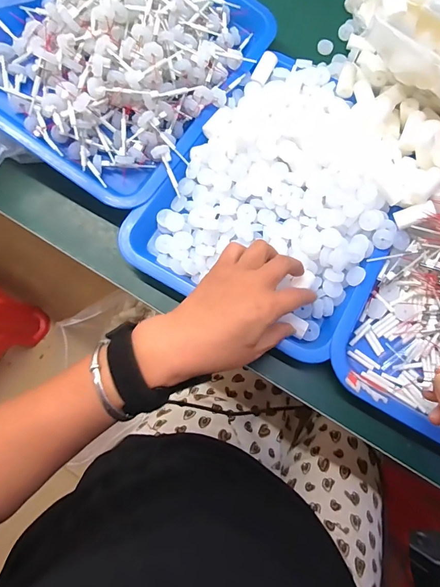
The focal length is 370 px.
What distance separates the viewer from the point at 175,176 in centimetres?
41.9

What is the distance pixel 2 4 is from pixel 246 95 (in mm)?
283

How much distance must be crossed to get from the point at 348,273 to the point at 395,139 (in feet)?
0.54

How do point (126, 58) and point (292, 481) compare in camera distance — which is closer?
point (126, 58)

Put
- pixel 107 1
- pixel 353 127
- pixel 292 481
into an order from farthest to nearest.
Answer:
pixel 292 481 → pixel 353 127 → pixel 107 1

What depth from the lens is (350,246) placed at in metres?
0.38

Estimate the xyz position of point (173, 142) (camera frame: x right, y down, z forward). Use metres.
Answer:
(-0.052, -0.172, 0.417)

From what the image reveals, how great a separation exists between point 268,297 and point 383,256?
0.16 metres

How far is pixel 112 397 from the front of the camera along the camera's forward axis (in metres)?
0.29

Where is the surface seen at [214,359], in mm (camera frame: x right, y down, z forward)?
(-3, 50, 299)

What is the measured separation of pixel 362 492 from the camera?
52.9 cm

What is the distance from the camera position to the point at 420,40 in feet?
1.06

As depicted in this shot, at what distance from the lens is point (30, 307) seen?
3.714ft

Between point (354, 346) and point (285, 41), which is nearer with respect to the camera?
point (354, 346)

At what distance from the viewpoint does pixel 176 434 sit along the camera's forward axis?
0.53 metres

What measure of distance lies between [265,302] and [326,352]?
10.6 cm

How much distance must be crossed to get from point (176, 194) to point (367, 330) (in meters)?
0.26

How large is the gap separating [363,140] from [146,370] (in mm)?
338

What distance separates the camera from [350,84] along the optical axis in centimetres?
42.0

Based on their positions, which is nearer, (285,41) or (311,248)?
(311,248)

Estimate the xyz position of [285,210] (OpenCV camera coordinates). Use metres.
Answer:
(0.074, -0.093, 0.408)

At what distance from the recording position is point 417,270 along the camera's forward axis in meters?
0.38

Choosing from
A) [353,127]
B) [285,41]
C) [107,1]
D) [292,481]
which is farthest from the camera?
[292,481]
